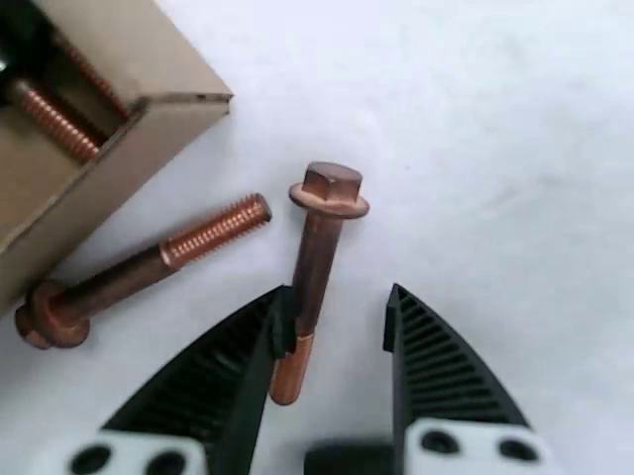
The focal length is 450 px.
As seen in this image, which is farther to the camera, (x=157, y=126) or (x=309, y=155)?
(x=309, y=155)

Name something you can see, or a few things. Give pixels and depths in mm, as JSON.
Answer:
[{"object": "box wall", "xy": [114, 141], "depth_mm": 85}]

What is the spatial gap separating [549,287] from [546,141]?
44 mm

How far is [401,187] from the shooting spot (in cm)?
13.0

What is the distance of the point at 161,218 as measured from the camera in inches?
5.39

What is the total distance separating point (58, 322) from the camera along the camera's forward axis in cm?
12.9

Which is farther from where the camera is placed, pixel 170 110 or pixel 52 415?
pixel 52 415

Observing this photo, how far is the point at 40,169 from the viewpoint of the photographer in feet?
0.44

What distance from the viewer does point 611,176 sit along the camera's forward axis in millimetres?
126

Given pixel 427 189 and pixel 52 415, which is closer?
pixel 427 189

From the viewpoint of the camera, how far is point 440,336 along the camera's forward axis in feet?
0.35

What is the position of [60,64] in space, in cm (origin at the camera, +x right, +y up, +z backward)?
(-7.1, 4.7, -12.4)

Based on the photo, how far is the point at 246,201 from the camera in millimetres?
128

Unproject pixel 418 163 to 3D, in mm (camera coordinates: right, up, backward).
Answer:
(29, 21, -128)

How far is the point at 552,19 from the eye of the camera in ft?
0.38

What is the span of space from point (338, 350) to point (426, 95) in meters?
0.08

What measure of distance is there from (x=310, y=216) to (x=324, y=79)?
38 millimetres

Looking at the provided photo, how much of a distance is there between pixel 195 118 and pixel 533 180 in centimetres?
9.4
